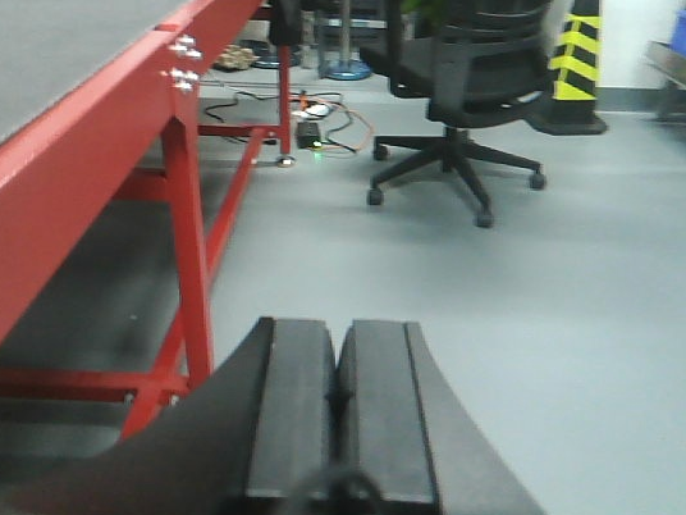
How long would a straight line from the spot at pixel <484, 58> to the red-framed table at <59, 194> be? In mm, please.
1509 mm
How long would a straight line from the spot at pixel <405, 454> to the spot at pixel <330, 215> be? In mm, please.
2083 mm
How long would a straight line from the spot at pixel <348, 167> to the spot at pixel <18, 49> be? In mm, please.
1905 mm
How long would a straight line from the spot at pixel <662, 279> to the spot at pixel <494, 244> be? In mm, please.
477 mm
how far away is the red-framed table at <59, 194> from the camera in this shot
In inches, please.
19.8 in
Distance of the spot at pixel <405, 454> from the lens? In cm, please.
8.5 cm
